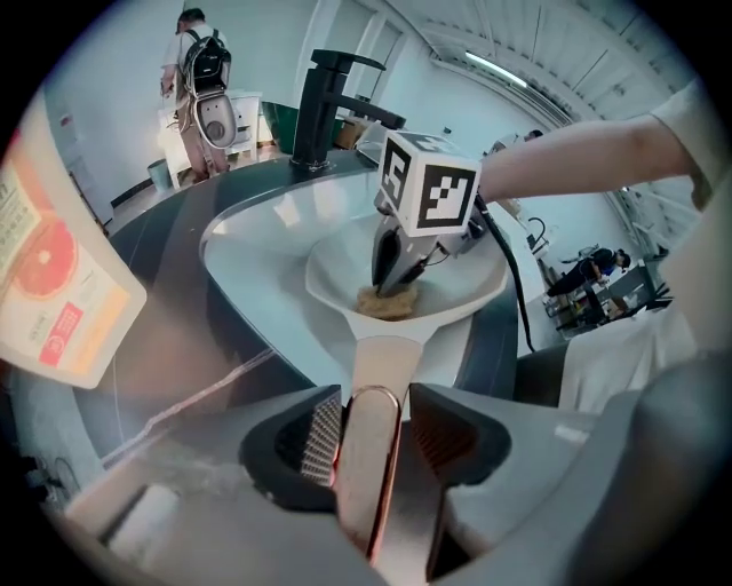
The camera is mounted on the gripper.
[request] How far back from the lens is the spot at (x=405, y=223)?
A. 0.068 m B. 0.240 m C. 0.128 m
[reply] C
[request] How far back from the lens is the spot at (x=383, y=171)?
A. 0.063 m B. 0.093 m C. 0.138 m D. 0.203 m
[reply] C
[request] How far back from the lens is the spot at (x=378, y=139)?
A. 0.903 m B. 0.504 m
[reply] A
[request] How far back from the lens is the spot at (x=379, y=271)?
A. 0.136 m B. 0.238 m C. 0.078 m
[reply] B
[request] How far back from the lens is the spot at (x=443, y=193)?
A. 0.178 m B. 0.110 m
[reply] B
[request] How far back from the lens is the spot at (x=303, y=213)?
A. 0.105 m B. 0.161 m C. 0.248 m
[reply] C
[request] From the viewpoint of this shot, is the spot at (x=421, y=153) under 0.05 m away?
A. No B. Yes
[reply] A
